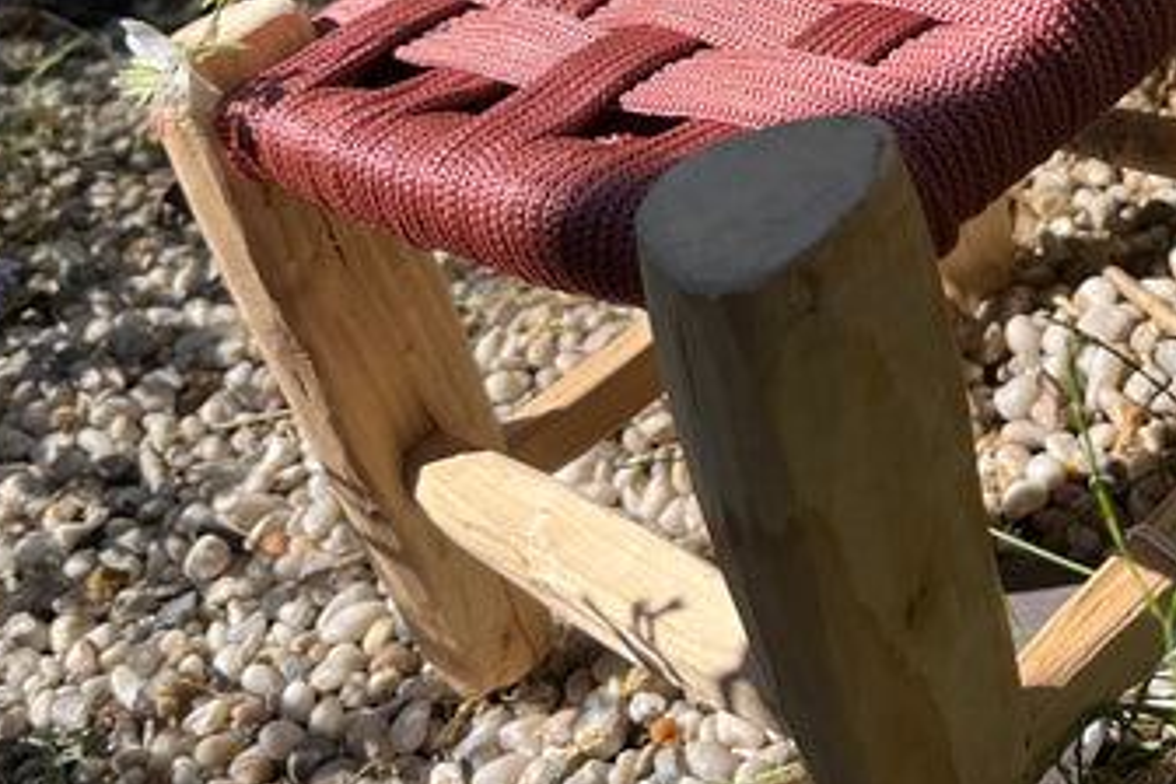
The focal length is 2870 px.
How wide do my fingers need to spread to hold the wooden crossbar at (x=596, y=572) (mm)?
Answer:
32 millimetres
